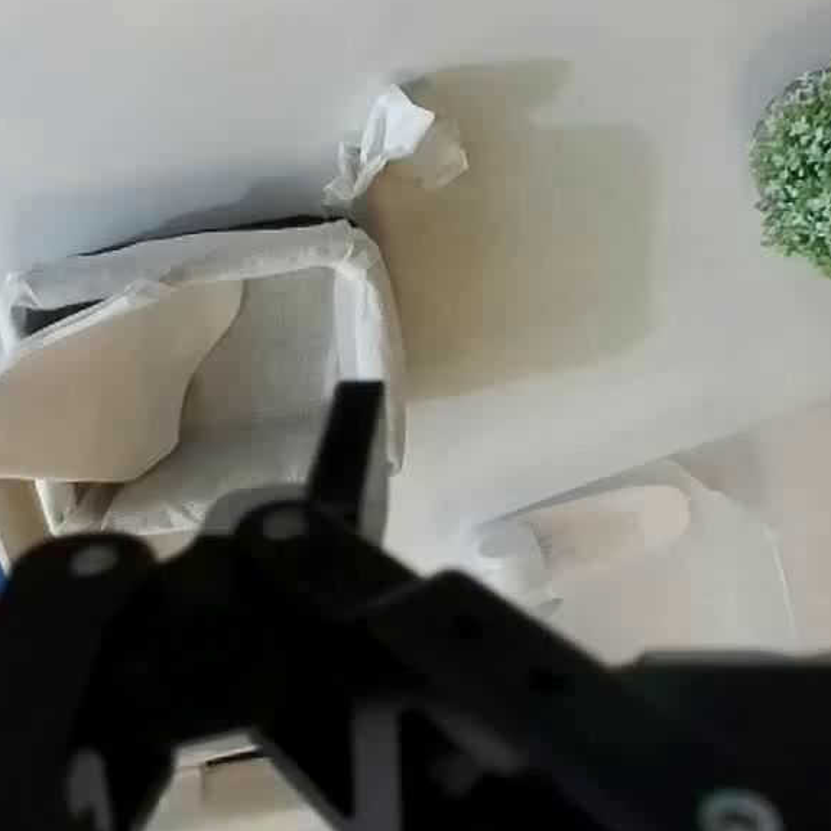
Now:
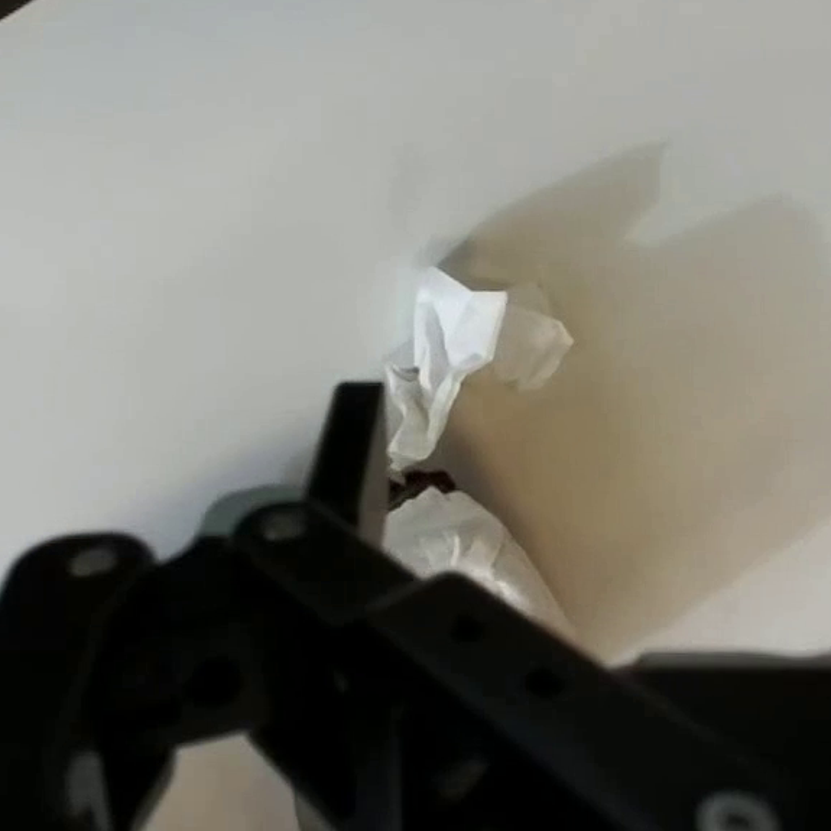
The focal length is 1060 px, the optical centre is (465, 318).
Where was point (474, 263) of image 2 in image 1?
[421, 93]
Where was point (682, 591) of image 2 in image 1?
[483, 372]
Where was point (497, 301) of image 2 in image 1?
[428, 117]
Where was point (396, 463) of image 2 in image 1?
[329, 199]
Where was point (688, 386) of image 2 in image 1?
[534, 232]
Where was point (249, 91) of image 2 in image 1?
out of view
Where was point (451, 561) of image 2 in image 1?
[343, 257]
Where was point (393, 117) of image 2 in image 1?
out of view
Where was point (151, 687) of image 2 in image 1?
on the gripper
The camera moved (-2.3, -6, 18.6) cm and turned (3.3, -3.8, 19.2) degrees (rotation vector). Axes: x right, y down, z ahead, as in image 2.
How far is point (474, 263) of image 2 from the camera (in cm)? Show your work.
Match in image 1: (421, 93)
Lens distortion: small
Corrected for the turn = (421, 93) rotated by (-3.3, 3.8, -19.2) degrees = (430, 170)
Parallax in y = 170 - 263 = -93 px
Pixels from centre = 170 - 318 = -148 px
Depth = (focal length * move down - pixels from centre * move ahead) / parallax = (1060 * (-6) - (-148) * 18.6) / (-93) = (-6360 - (-2752.8)) / (-93) = -3607.2 / (-93) = 38.8 cm
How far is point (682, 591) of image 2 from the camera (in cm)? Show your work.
Match in image 1: (483, 372)
Lens distortion: small
Corrected for the turn = (483, 372) rotated by (-3.3, 3.8, -19.2) degrees = (580, 412)
Parallax in y = 412 - 591 = -179 px
Pixels from centre = 412 - 318 = 94 px
Depth = (focal length * move down - pixels from centre * move ahead) / parallax = (1060 * (-6) - 94 * 18.6) / (-179) = (-6360 - 1748.4) / (-179) = -8108.4 / (-179) = 45.3 cm
